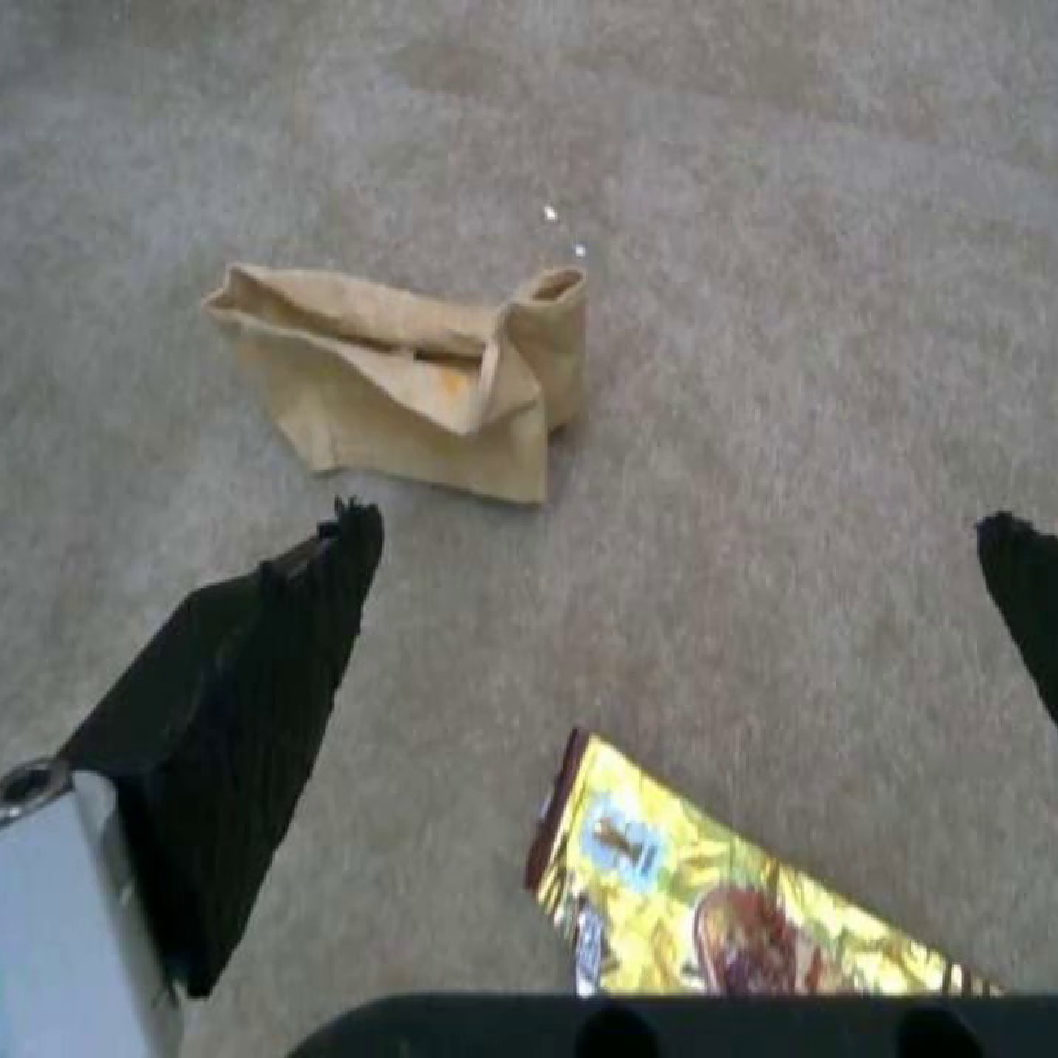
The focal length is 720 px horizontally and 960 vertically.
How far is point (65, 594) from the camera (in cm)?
33.8
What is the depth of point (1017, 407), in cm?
39.0
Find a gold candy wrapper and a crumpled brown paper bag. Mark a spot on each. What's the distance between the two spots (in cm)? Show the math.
Gold candy wrapper: at (714, 895), depth: about 26.7 cm
Crumpled brown paper bag: at (406, 373), depth: about 31.0 cm
Difference in the image plane: about 20.0 cm
Depth difference = 31.0 - 26.7 = 4.3 cm
Straight-line distance = sqrt(difference in the image plane^2 + depth difference^2) = sqrt(20.0^2 + 4.3^2) = 20.5 cm
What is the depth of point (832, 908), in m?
0.265
